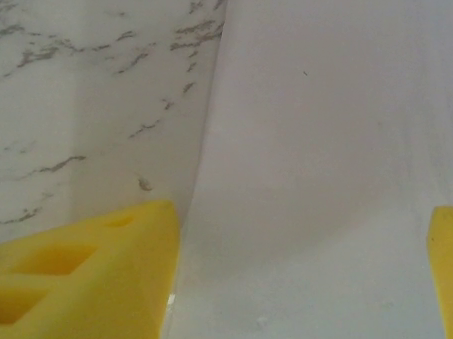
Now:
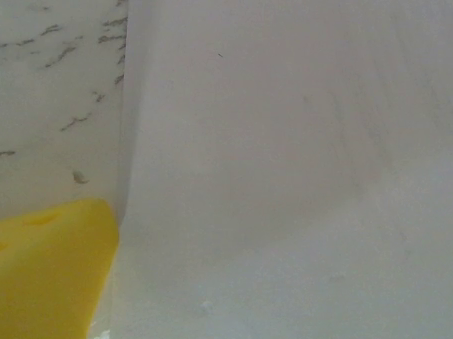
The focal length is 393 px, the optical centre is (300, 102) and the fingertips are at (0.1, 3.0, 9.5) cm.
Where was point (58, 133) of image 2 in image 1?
[126, 139]
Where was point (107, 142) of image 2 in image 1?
[173, 150]
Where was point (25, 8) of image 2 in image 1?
[103, 13]
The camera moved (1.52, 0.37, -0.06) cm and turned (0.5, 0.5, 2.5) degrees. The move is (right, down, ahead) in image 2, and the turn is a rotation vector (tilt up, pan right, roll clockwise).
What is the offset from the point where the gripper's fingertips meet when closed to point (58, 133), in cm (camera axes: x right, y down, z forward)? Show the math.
Same point in image 1: (126, 139)
Lens distortion: small
With the camera's turn undone = (126, 139) rotated by (-0.5, -0.5, -2.5) degrees = (124, 150)
Parallax in x = 124 - 58 = 66 px
Pixels from centre = 124 - 300 = -176 px
Depth = (focal length · move right - pixels from centre · move ahead) / parallax = (393 · 1.52 - (-176) · (-0.06)) / 66 = (597.36 - 10.56) / 66 = 586.8 / 66 = 8.9 cm
Right of the camera = (x - centre x) · depth / focal length = (58 - 300) · 8.9 / 393 = -5.5 cm
Down from the camera = (y - centre y) · depth / focal length = (133 - 102) · 8.9 / 393 = 0.7 cm
From the fingertips = (right, down, depth) - fingertips = (-5.5, 0.7, 8.9) - (0.1, 3.0, 9.5) = (-5.6, -2.3, -0.6) cm
Is that point where the fingertips would close? no
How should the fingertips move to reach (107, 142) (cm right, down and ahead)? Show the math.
Same point in image 1: (173, 150)
Lens distortion: small
With the camera's turn undone = (173, 150) rotated by (-0.5, -0.5, -2.5) degrees = (171, 159)
Parallax in x = 171 - 107 = 64 px
Pixels from centre = 171 - 300 = -129 px
Depth = (focal length · move right - pixels from centre · move ahead) / parallax = (393 · 1.52 - (-129) · (-0.06)) / 64 = (597.36 - 7.74) / 64 = 589.62 / 64 = 9.2 cm
Right of the camera = (x - centre x) · depth / focal length = (107 - 300) · 9.2 / 393 = -4.5 cm
Down from the camera = (y - centre y) · depth / focal length = (142 - 102) · 9.2 / 393 = 0.9 cm
From the fingertips = (right, down, depth) - fingertips = (-4.5, 0.9, 9.2) - (0.1, 3.0, 9.5) = (-4.6, -2.1, -0.3) cm
Is that point where the fingertips would close? no
